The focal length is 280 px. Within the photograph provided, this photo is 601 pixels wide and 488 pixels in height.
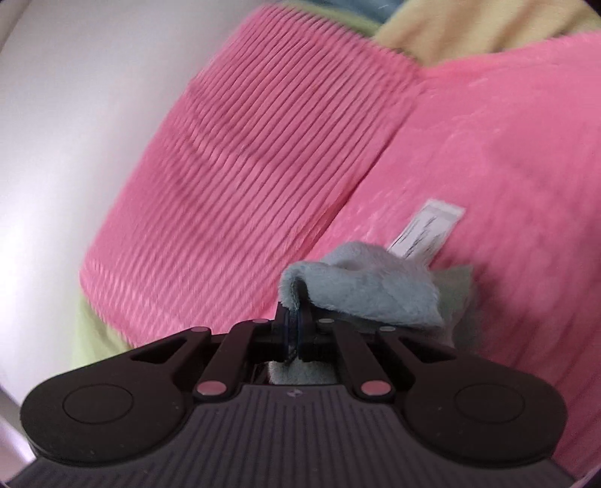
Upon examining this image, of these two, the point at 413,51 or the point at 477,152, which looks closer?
the point at 477,152

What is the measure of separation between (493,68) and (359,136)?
0.278 metres

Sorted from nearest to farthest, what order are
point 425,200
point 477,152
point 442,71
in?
1. point 477,152
2. point 425,200
3. point 442,71

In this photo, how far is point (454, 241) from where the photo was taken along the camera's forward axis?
21.3 centimetres

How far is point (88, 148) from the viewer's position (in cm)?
63.4

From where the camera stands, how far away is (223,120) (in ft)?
1.594

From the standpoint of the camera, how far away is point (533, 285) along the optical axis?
12.4 cm

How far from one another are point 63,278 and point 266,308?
2.376 ft

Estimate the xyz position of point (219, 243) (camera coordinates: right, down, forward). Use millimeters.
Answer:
(-150, -7, 502)

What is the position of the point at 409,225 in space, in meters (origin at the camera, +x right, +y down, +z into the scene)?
(0.118, -0.024, 0.288)

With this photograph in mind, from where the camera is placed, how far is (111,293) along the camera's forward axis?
0.514 metres

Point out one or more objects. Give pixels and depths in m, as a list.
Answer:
- white tag (425, 229): 0.259 m

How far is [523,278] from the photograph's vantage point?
134 mm

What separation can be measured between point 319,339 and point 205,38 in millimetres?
901

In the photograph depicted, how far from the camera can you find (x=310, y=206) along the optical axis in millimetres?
493

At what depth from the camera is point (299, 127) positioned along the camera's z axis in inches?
19.12

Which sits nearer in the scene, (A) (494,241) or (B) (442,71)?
(A) (494,241)

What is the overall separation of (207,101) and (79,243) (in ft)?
1.979
